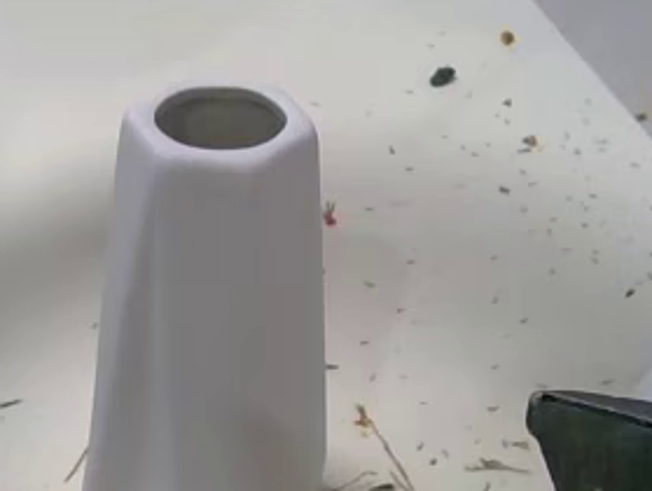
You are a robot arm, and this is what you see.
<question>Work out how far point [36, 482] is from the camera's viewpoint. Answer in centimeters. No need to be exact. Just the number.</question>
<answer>28</answer>
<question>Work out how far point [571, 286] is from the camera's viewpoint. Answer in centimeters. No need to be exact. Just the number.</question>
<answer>41</answer>
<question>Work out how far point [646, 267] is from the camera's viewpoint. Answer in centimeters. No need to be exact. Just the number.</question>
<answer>42</answer>
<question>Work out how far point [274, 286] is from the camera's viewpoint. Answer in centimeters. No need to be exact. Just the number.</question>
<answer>20</answer>
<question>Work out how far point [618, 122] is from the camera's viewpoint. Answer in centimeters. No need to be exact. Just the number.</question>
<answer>54</answer>
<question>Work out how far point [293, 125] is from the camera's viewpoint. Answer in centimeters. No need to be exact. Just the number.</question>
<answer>20</answer>
